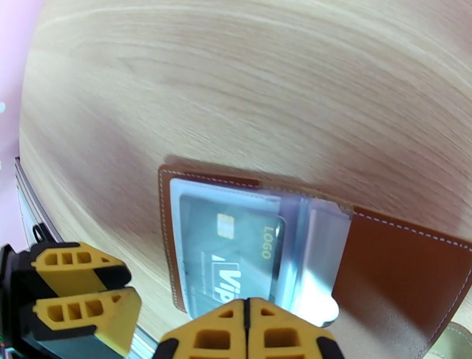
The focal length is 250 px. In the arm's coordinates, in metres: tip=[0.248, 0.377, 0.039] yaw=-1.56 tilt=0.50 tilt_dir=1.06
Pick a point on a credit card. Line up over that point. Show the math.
Credit card: at (232, 243)
Spot straight below the gripper: (269, 281)
Error right in the picture ≈ -0.020 m
Error up in the picture ≈ 0.016 m
Picture right, in the arm's axes = (cos(yaw), sin(yaw)) = (cos(-1.56), sin(-1.56)) = (0.011, -1.000)
Picture up, in the arm's axes = (-sin(yaw), cos(yaw)) = (1.000, 0.011)
Move = error right × picture right + error up × picture up = -0.020 × (0.011, -1.000) + 0.016 × (1.000, 0.011) = (0.016, 0.020) m
Goal = tip + move = (0.248, 0.377) + (0.016, 0.020) = (0.264, 0.397) m
Distance to move = √(0.016² + 0.020²) = 0.026 m
Lined up before moving (within 0.02 m)? 0.026 ≥ 0.02, so no
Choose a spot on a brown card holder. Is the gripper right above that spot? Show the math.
Brown card holder: at (403, 282)
Spot straight below the gripper: (269, 281)
Error right in the picture ≈ 0.063 m
Error up in the picture ≈ 0.005 m
Picture right, in the arm's axes = (cos(yaw), sin(yaw)) = (cos(-1.56), sin(-1.56)) = (0.011, -1.000)
Picture up, in the arm's axes = (-sin(yaw), cos(yaw)) = (1.000, 0.011)
Move = error right × picture right + error up × picture up = 0.063 × (0.011, -1.000) + 0.005 × (1.000, 0.011) = (0.006, -0.063) m
Goal = tip + move = (0.248, 0.377) + (0.006, -0.063) = (0.254, 0.314) m
Distance to move = √(0.006² + (-0.063)²) = 0.063 m
Lined up (within 0.02 m)? 0.063 ≥ 0.02, so no
